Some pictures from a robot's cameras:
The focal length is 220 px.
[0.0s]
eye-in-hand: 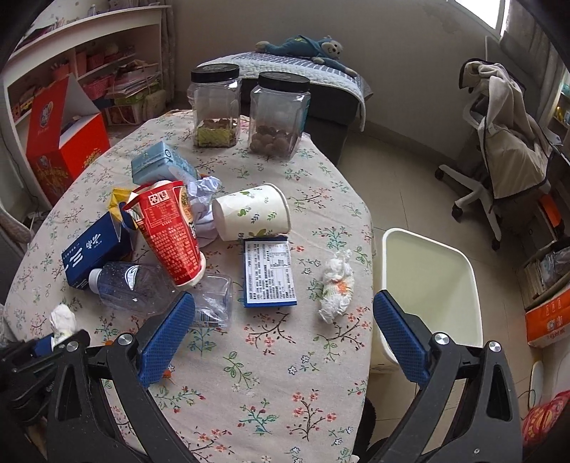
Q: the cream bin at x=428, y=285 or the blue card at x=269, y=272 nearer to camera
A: the blue card
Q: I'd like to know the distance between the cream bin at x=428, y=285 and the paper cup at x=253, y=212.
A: approx. 390 mm
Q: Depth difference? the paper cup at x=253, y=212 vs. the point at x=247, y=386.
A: approx. 69 mm
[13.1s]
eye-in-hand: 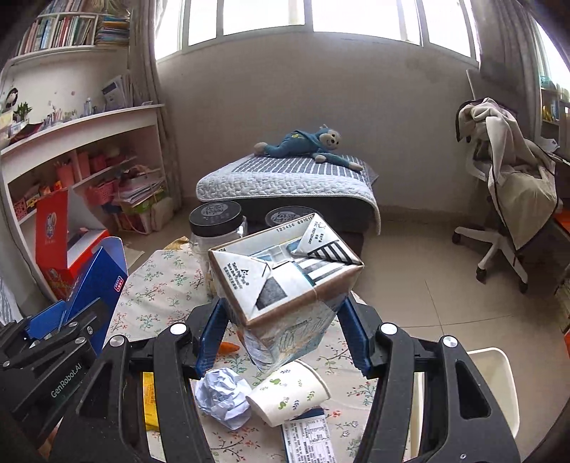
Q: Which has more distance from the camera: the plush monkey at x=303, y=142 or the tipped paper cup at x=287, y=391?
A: the plush monkey
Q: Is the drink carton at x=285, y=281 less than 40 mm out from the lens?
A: nope
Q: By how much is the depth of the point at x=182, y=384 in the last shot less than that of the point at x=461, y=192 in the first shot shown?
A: 941 mm
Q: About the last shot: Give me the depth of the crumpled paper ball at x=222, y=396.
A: approx. 182 mm
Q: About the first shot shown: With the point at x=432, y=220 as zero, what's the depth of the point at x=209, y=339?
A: approx. -578 mm
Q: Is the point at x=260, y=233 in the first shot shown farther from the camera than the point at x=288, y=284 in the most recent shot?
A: yep
